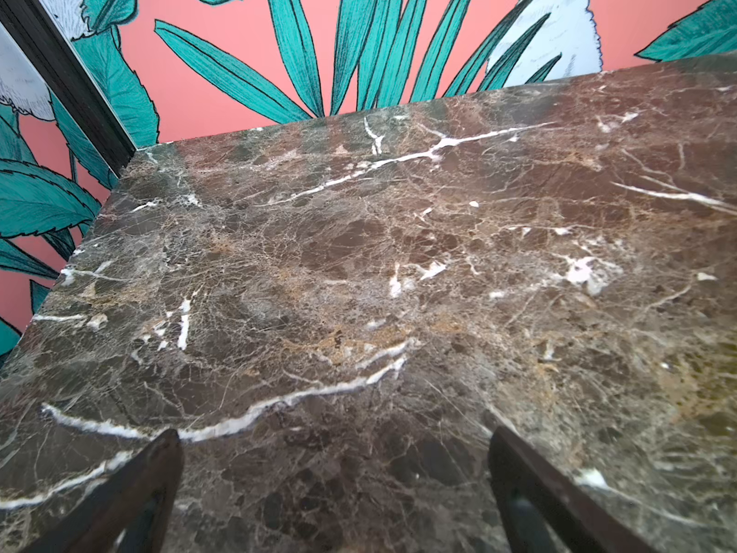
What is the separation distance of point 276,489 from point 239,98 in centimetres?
38.7

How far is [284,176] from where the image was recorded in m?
0.299

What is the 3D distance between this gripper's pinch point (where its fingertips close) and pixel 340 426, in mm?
72

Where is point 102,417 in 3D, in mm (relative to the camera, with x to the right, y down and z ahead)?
(-159, 79, 171)

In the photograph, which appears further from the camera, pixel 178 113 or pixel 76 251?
pixel 178 113

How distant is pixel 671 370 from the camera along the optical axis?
172mm

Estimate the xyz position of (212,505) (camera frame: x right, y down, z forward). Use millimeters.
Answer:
(-76, 104, 144)

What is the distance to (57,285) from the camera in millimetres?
234

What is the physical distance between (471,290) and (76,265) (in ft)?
1.066

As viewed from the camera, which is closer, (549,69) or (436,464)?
(436,464)

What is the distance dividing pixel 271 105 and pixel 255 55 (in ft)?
0.171

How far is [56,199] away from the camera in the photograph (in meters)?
0.301

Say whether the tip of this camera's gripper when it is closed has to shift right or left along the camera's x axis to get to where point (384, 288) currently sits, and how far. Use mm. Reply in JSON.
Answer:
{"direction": "right", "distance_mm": 20}

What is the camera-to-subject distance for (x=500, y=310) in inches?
7.76

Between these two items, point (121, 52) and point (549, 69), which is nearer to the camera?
point (121, 52)

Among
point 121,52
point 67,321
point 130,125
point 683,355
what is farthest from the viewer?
point 130,125

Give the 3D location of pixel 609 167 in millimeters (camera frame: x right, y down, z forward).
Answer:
(190, -82, 266)

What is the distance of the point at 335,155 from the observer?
312 mm

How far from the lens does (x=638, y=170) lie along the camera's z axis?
261mm

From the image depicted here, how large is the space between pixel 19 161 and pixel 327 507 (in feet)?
1.312

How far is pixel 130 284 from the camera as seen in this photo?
0.230 metres

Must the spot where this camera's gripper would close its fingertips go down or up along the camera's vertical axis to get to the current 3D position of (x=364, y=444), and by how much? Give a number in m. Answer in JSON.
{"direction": "down", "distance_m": 0.030}

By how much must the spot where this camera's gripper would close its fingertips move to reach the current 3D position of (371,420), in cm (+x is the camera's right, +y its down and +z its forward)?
(1.0, 2.2, 6.8)

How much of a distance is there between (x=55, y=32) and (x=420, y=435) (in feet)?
1.607

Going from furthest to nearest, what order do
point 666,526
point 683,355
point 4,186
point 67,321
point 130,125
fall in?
point 130,125, point 4,186, point 67,321, point 683,355, point 666,526

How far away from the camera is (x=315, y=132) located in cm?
34.0

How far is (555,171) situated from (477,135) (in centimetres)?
7.8
